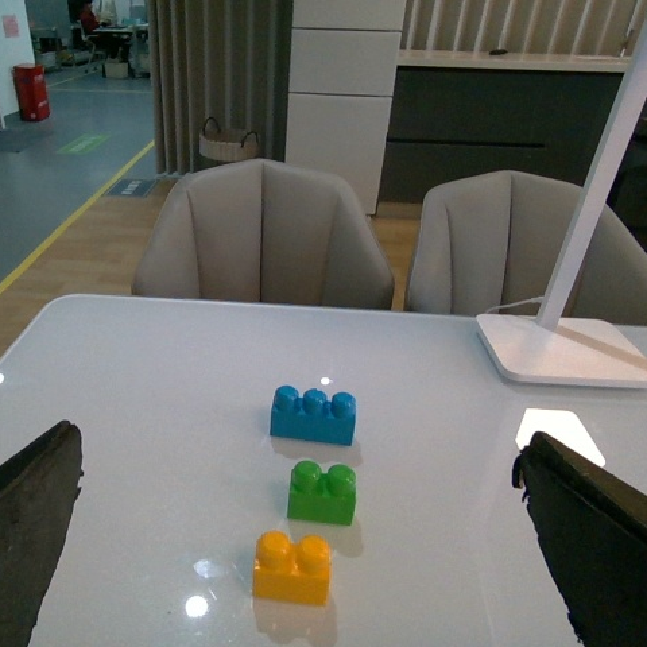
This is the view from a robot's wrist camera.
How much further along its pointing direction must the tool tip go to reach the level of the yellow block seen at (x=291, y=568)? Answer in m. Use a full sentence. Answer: Along the gripper's pointing direction, the yellow block seen at (x=291, y=568) lies ahead of the fingertips by 0.200 m.
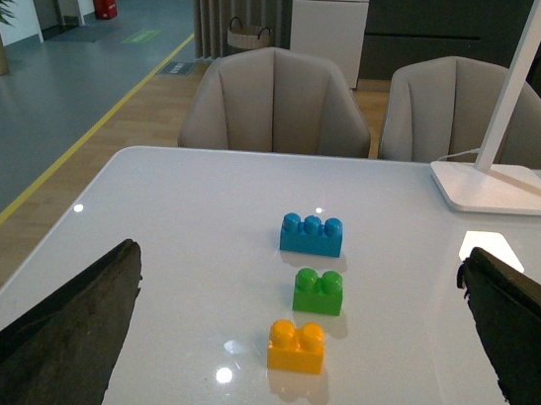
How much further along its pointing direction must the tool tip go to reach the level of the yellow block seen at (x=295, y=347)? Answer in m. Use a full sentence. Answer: Along the gripper's pointing direction, the yellow block seen at (x=295, y=347) lies ahead of the fingertips by 0.200 m.
